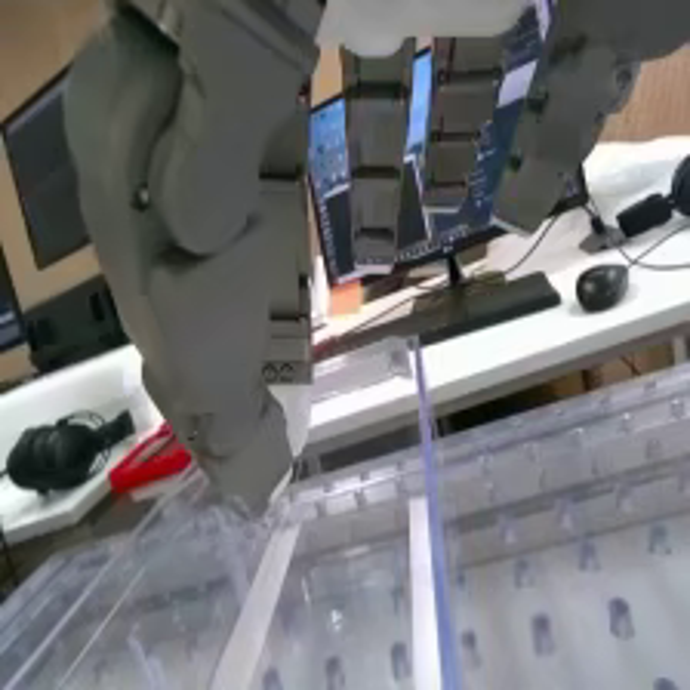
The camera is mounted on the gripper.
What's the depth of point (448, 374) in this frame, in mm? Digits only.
567

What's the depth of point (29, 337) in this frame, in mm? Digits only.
1080

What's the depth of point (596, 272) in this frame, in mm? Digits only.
581

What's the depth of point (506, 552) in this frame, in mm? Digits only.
178

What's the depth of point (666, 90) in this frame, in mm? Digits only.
2080

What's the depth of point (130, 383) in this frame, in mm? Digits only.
873

